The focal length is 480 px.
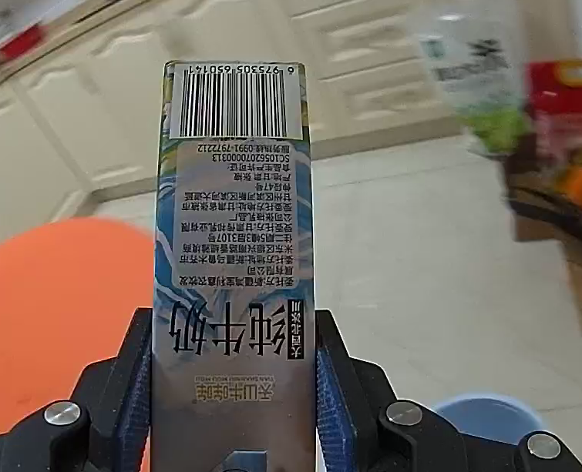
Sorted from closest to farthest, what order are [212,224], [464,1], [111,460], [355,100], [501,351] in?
1. [111,460]
2. [212,224]
3. [501,351]
4. [464,1]
5. [355,100]

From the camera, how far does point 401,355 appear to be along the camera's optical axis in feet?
3.419

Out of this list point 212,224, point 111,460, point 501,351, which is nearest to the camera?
point 111,460

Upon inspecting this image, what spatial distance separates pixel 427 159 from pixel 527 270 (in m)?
0.547

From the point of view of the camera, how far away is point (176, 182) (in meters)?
0.113

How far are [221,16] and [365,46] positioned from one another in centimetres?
45.1

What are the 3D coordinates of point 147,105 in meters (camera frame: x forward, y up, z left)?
(1.645, 0.478, 0.521)

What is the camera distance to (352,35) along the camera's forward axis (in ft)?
4.299

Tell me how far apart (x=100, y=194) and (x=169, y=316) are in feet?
6.968

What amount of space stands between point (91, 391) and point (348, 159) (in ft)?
5.214

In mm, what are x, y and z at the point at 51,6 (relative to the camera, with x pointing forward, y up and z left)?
(1976, 1159, 1183)

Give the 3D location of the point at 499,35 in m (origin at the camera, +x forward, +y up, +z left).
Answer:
(1.114, 0.521, -0.577)

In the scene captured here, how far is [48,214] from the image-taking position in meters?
1.823

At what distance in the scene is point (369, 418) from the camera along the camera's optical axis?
84mm

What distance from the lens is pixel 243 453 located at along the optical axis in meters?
0.100

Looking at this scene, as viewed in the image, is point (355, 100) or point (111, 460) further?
point (355, 100)

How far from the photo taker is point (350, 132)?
5.120ft

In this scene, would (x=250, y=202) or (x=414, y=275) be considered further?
(x=414, y=275)

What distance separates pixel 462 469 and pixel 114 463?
5.9cm

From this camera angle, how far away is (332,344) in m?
0.107

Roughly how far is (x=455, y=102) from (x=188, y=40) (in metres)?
0.857

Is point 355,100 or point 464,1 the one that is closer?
point 464,1

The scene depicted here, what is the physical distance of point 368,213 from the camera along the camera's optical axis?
140.7cm
